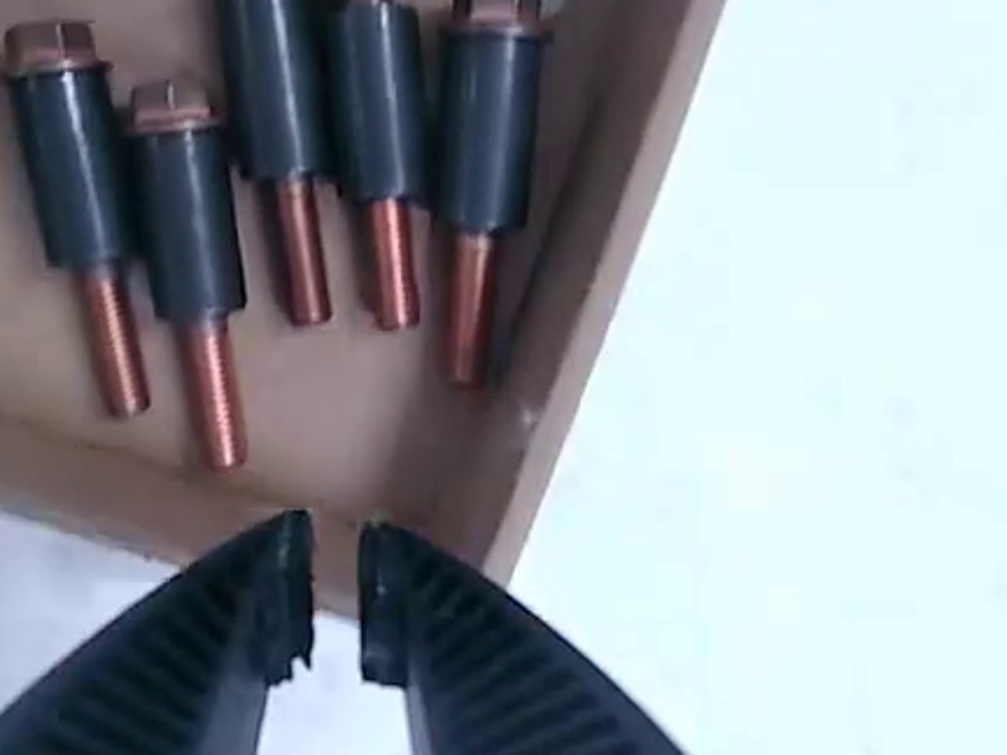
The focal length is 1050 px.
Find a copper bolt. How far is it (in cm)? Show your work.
Pixel: (203, 343)
Endpoints: (201, 321), (227, 468)
Apparent span = sqrt((227 - 201)^2 + (468 - 321)^2) = 149 px
Actual span: about 3.1 cm
Depth = focal length * actual span / apparent span = 1050 * 3.1 / 149 = 21.8 cm
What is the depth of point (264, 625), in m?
0.123
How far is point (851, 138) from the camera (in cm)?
21.4
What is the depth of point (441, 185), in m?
0.200
